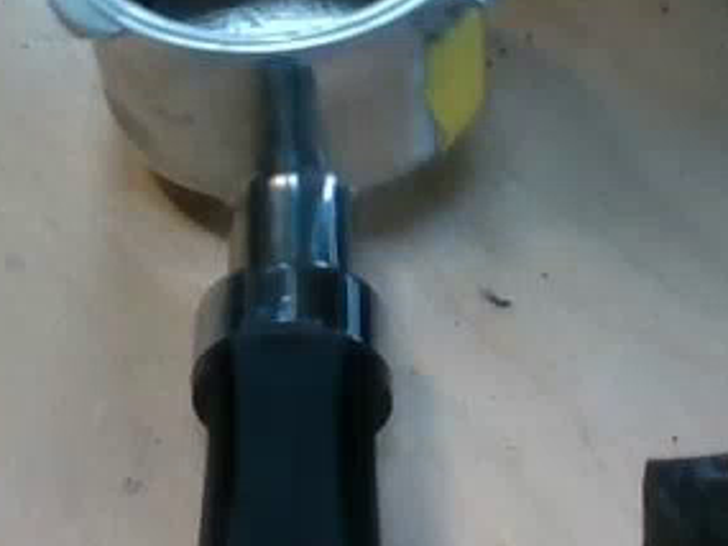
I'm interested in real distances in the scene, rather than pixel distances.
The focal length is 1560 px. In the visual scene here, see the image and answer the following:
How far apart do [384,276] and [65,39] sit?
0.070 m

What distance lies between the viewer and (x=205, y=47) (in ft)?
0.662

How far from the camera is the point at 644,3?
270 millimetres

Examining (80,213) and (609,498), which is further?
(80,213)

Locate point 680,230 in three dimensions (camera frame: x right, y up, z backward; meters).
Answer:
(0.048, 0.006, -0.242)

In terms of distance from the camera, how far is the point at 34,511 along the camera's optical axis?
20.7cm

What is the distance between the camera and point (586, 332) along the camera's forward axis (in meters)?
0.230

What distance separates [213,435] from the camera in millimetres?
190

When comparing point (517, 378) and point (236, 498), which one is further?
point (517, 378)

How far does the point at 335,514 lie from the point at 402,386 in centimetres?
4.5

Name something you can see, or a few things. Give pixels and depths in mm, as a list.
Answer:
- yellow sticker (458, 75): 221 mm
- basket (236, 118): 211 mm

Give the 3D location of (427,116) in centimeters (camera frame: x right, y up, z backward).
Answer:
(0.9, 2.2, -22.2)

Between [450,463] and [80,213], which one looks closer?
[450,463]

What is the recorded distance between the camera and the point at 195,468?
0.212 meters

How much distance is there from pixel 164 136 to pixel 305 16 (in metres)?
0.036

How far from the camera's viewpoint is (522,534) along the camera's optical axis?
21.0cm

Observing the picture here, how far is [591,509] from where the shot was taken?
21.4 cm
